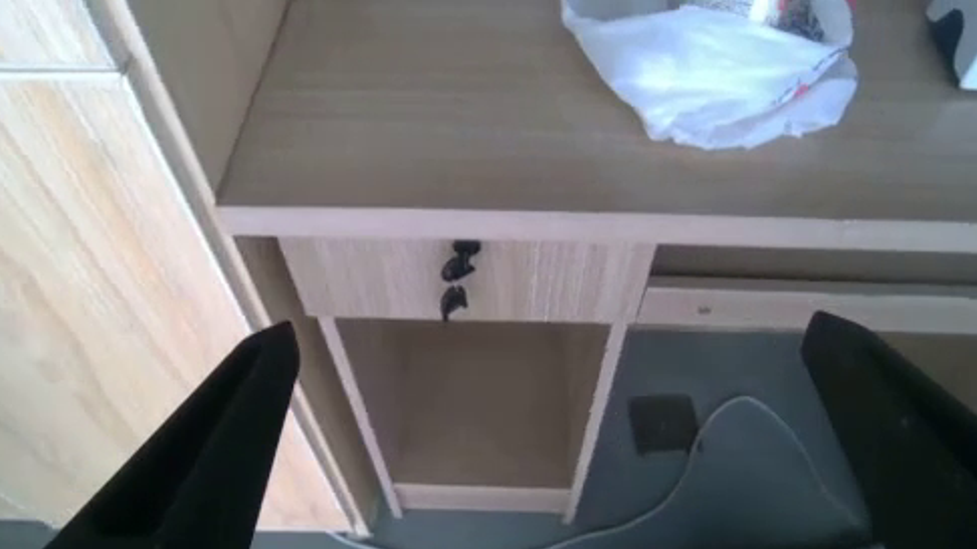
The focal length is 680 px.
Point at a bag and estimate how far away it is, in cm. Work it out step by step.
Position in the image: (734, 81)
Opposite edges: (598, 71), (855, 71)
Apparent size = 855 - 598 = 257 px
True size ≈ 19.2 cm
Distance = focal length × true size / apparent size = 680 × 19.2 / 257 = 50.8 cm
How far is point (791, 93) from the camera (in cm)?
47.1
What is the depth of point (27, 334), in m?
0.59
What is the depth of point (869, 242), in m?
0.48
